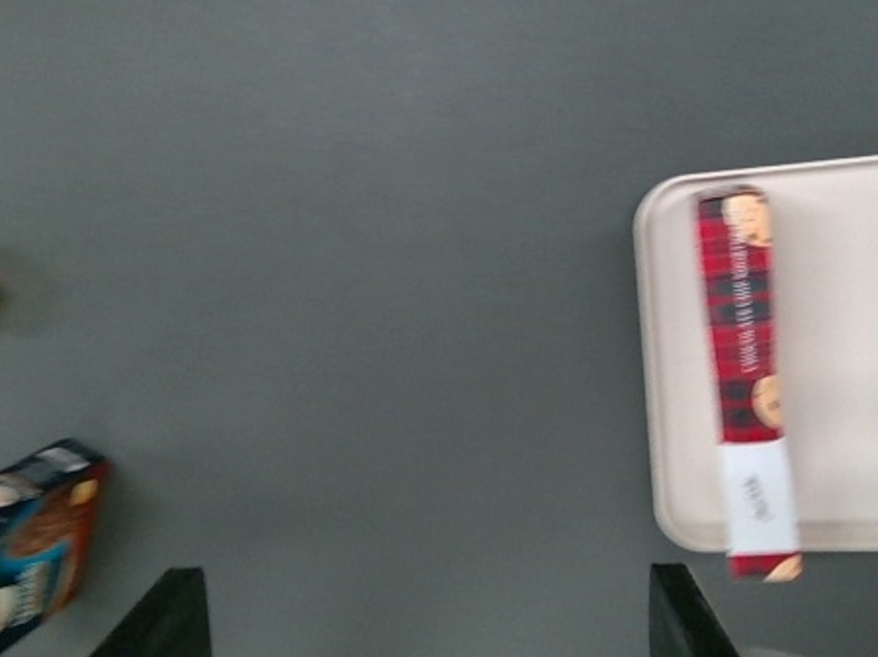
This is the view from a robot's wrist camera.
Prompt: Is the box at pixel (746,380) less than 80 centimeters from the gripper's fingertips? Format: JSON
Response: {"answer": true}

